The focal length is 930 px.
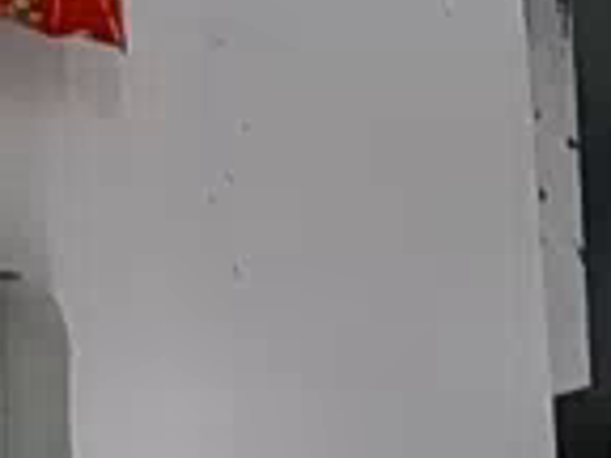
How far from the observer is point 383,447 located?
1.388ft

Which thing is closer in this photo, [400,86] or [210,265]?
[210,265]

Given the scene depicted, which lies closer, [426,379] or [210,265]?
[210,265]

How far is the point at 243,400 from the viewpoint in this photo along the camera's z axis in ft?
1.20

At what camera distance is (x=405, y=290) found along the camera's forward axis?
1.443 feet

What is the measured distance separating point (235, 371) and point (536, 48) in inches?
67.42

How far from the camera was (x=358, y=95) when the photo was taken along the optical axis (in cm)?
42.4

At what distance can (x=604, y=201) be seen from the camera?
6.968 feet

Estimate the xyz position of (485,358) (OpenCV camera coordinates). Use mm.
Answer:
(87, 65, 483)

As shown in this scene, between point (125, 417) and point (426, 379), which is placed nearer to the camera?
point (125, 417)

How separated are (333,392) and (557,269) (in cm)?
165.8

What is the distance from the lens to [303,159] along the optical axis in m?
0.40

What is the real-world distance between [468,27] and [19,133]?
10.33 inches

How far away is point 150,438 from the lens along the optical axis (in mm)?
331

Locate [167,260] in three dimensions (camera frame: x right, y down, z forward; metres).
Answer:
(-0.052, 0.012, 0.341)

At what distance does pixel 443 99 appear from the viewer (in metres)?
0.47

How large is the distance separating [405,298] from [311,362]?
6.7 centimetres
